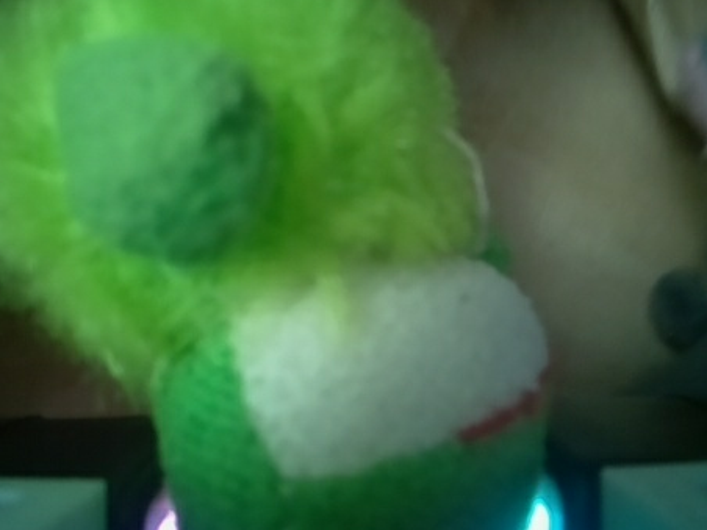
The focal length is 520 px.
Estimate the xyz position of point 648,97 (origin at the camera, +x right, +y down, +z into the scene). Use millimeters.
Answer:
(69, -39, 120)

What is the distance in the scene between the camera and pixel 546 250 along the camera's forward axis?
121 mm

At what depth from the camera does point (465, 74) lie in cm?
13.0

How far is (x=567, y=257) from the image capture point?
4.72 inches

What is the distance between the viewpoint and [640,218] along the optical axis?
117 millimetres

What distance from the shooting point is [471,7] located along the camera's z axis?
127 mm

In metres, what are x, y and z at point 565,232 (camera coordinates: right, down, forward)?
(0.049, -0.008, 0.121)

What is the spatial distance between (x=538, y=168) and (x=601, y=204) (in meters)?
0.02

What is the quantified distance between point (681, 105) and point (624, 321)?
0.05 metres

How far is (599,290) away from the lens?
0.384ft

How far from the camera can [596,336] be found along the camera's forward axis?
116 mm

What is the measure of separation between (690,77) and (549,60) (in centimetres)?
3.2

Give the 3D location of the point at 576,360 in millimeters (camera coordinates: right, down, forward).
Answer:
(50, 21, 117)

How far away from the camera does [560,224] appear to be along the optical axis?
4.77 inches

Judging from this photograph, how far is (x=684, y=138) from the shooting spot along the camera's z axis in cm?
11.7

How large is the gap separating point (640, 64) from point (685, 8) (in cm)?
1.6
